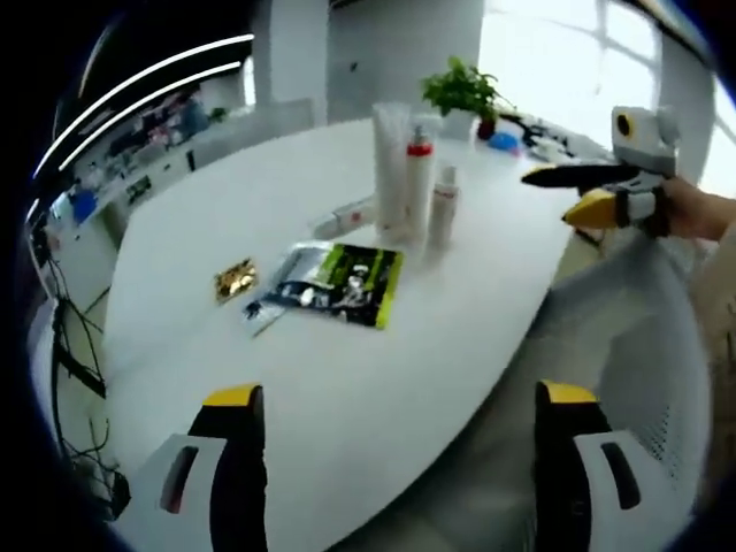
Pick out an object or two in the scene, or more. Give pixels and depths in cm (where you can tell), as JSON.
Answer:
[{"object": "red collar", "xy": [420, 150], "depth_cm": 27.1}, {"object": "gold sachet", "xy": [235, 280], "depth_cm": 28.0}, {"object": "white mesh chair", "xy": [621, 345]}, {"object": "potted plant", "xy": [460, 90], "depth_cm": 75.8}, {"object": "white table", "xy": [230, 196], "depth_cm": 46.6}, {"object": "green-black sachet", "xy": [351, 282], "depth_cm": 28.1}]

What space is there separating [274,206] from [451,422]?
1.480 ft

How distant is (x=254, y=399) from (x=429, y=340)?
18.0 centimetres

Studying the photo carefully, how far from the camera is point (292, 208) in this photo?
1.334ft

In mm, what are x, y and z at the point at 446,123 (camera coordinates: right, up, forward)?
(234, 678, 863)

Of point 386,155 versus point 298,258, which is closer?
point 386,155

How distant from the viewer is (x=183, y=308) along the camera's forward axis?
0.241m

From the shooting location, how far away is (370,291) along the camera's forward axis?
0.898 feet

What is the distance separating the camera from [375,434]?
0.171 meters

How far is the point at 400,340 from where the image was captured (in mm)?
235

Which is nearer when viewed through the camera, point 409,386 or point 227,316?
point 409,386

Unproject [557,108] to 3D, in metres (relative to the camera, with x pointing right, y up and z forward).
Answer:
(1.399, 1.475, 1.302)

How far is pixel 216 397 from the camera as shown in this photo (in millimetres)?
76

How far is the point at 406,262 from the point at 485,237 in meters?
0.145

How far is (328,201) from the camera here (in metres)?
0.421

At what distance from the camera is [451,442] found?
6.58 inches

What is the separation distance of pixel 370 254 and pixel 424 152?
0.494ft

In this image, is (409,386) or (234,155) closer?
(409,386)
